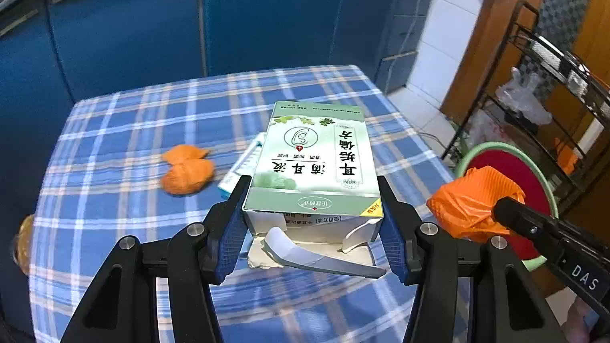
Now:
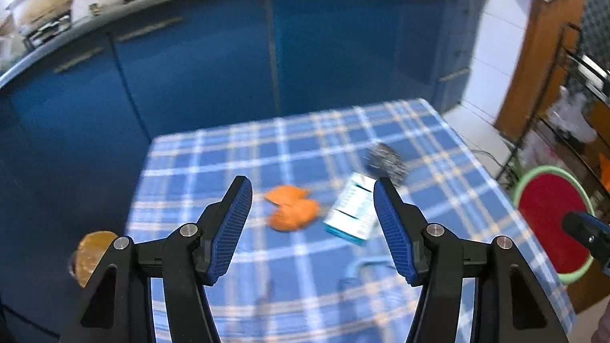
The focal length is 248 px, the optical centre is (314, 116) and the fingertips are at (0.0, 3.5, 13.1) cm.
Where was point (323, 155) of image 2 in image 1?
[232, 115]
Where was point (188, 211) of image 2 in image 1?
[90, 174]
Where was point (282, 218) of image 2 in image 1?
[172, 179]
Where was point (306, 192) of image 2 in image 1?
[203, 151]
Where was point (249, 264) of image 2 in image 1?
[139, 232]
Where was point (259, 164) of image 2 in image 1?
[164, 124]
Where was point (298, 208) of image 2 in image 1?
[190, 168]
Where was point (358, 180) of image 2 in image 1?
[261, 139]
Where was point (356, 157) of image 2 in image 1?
[266, 118]
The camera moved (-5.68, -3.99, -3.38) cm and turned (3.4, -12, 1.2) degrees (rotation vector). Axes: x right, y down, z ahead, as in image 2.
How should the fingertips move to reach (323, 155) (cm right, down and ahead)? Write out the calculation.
In image 1: (232, 115)
Lens distortion: too large to triangulate
Depth ≈ 38.4 cm
Right of the camera = (x - centre x) · depth / focal length = (323 - 314) · 38.4 / 248 = 1.4 cm
Down from the camera = (y - centre y) · depth / focal length = (155 - 116) · 38.4 / 248 = 6.0 cm
From the fingertips = (right, down, depth) - fingertips = (1.4, 6.0, 38.4) - (0.0, 3.5, 13.1) = (1.4, 2.5, 25.3) cm
Between the fingers? no
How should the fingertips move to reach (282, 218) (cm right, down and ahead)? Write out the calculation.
In image 1: (172, 179)
Lens distortion: too large to triangulate
Depth ≈ 27.1 cm
Right of the camera ≈ -3.8 cm
Down from the camera ≈ 12.0 cm
From the fingertips = (right, down, depth) - fingertips = (-3.8, 12.0, 27.1) - (0.0, 3.5, 13.1) = (-3.8, 8.5, 14.0) cm
Between the fingers? no
